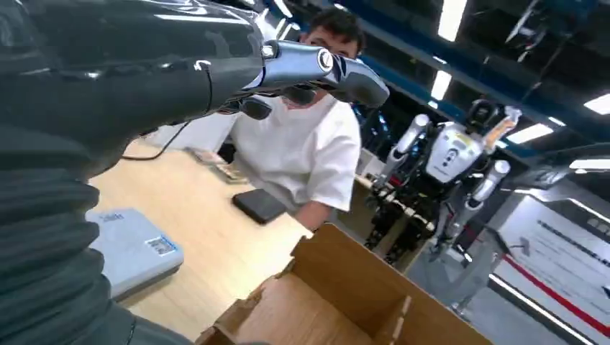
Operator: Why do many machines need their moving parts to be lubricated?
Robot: Lubrication reduces friction and wear between parts that rub together.
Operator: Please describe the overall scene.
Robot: The view is tilted and shows an indoor workspace with a dark robotic arm and hand reaching across the upper left. A person in a white top is at a light wooden table, and an open container is in the foreground. Behind them stands a white and black robot under bright strip lights.
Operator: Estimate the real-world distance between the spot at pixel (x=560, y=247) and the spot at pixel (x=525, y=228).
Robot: It comes to 0.55 m.
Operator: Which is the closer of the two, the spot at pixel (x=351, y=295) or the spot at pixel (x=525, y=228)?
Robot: Looks like the spot at pixel (x=351, y=295).
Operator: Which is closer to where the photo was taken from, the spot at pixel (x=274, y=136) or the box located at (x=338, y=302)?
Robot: It looks like the box located at (x=338, y=302) is nearer.
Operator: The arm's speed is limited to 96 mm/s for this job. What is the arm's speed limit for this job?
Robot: 96 mm/s
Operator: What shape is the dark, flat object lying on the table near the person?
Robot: Rectangular with rounded corners
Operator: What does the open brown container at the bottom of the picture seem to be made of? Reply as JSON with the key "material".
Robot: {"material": "cardboard"}
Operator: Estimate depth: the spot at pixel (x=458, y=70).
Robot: Roughly 3.90 m.
